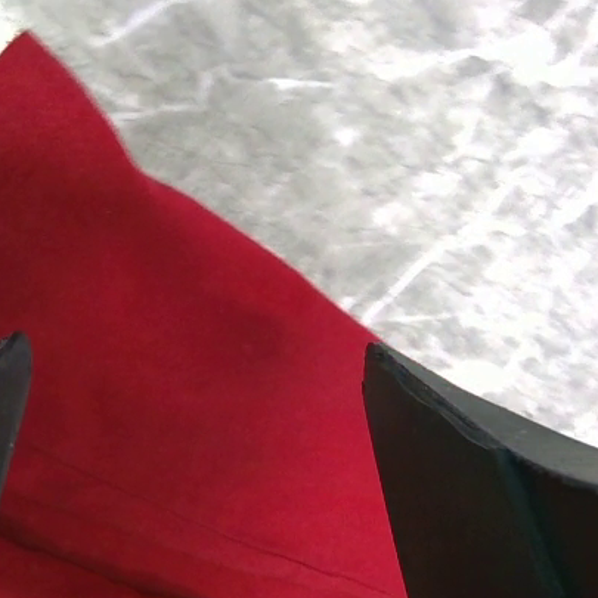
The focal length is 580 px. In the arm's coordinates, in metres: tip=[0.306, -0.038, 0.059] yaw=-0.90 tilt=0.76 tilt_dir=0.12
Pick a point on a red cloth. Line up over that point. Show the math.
Red cloth: pixel (195, 487)
Going straight down, the gripper lands at: (138, 305)
Gap right in the image ~ 0.020 m
Gap up in the image ~ -0.075 m
Image right, in the arm's axes = (cos(yaw), sin(yaw)) = (cos(-0.90), sin(-0.90)) = (0.622, -0.783)
Image up, in the arm's axes = (-sin(yaw), cos(yaw)) = (0.783, 0.622)
Move = gap right * image right + gap up * image up = 0.020 * (0.622, -0.783) + (-0.075) * (0.783, 0.622) = (-0.046, -0.062) m
Target = tip + move = (0.306, -0.038) + (-0.046, -0.062) = (0.260, -0.100) m
Length of the move = sqrt((-0.046)**2 + (-0.062)**2) = 0.077 m
Lined up before the move (within 0.02 m)? 0.077 >= 0.02, so no
